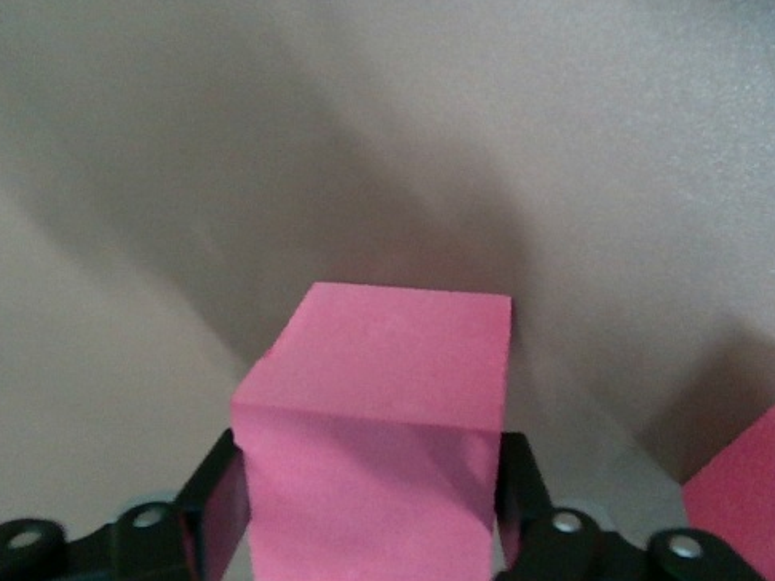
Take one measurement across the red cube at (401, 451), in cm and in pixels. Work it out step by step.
Real size ~ 5.8 cm
Edges: (234, 438), (497, 459)
Size in pixels = sqrt((497 - 234)**2 + (459 - 438)**2) = 264 px
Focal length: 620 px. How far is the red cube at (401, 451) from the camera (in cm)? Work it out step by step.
Depth = focal length * real size / size in pixels = 620 * 5.8 / 264 = 13.6 cm
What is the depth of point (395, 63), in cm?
15.6
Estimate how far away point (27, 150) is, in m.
0.187
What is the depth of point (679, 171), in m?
0.153
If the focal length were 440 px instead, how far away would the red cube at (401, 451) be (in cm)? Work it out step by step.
Depth = focal length * real size / size in pixels = 440 * 5.8 / 264 = 9.7 cm
